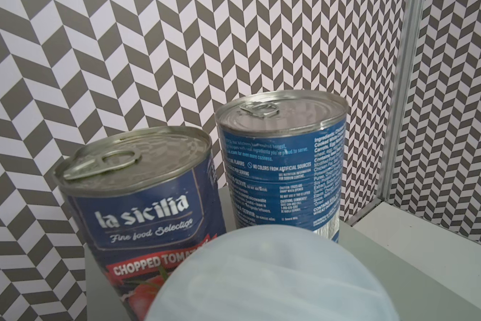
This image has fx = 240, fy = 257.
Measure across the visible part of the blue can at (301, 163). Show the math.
Physical span ≈ 7.4 cm
Opposite edges: (224, 157), (343, 167)
Span in the image = √((343 − 224)² + (167 − 157)²) = 119 px
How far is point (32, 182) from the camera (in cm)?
27.2
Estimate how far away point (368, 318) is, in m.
0.069
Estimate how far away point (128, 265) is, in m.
0.118
